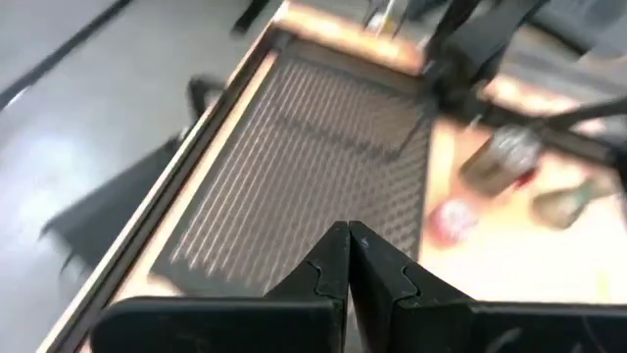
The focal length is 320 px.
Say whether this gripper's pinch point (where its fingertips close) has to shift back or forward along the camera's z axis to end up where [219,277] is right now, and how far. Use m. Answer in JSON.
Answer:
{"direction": "forward", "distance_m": 0.273}

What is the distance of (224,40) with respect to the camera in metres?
1.85

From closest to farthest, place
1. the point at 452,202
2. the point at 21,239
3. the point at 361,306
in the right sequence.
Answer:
1. the point at 361,306
2. the point at 452,202
3. the point at 21,239

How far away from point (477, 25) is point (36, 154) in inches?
63.28

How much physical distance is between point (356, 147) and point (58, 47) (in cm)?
184.6

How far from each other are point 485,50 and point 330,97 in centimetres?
25.9

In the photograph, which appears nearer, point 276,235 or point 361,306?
point 361,306

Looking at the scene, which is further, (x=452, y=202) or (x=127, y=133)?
(x=127, y=133)

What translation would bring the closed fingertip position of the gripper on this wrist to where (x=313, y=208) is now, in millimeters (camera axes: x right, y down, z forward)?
(-13, 22, 346)

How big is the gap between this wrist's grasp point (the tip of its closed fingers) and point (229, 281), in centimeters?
31.4

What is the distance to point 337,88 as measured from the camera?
1.947ft

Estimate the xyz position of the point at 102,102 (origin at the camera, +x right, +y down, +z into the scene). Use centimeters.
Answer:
(-100.0, -36.2, 146.8)

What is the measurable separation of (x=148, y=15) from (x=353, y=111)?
73.32 inches

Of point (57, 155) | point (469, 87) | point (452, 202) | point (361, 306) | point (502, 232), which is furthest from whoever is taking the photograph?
point (57, 155)

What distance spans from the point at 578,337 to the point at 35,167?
66.03 inches

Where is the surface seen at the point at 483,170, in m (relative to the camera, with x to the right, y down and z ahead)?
(0.260, -0.015, 0.491)

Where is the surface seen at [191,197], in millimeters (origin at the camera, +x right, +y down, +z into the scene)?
(-170, 24, 430)

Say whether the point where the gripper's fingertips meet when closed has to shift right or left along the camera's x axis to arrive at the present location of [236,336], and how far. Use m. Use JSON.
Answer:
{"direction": "left", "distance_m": 0.019}

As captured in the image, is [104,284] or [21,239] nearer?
[104,284]

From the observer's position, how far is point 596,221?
53.8 centimetres

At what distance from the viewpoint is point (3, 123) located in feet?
4.35

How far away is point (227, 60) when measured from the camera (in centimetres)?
176.9

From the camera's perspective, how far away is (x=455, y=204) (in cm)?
45.6

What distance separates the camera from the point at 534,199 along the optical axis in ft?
1.76

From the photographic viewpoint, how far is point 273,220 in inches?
17.13

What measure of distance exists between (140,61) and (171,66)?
159mm

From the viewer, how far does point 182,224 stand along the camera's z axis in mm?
409
